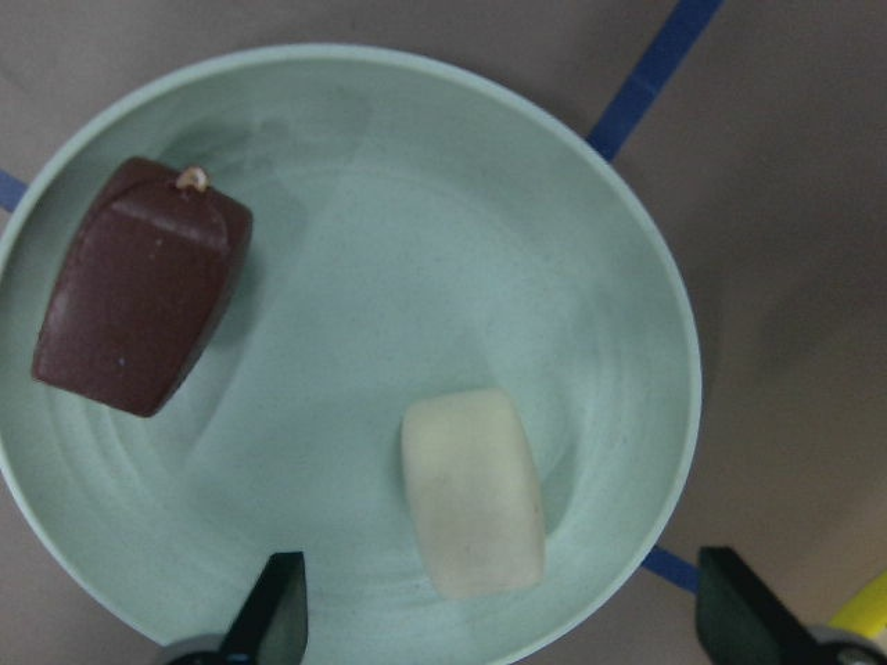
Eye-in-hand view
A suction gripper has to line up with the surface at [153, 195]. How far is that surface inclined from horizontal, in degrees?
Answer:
53 deg
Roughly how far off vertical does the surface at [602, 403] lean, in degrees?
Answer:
64 deg
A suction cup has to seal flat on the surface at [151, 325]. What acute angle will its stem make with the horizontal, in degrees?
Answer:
80 deg
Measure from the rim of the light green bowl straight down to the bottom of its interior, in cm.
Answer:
2.4 cm
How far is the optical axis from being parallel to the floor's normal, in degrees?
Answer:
20 deg
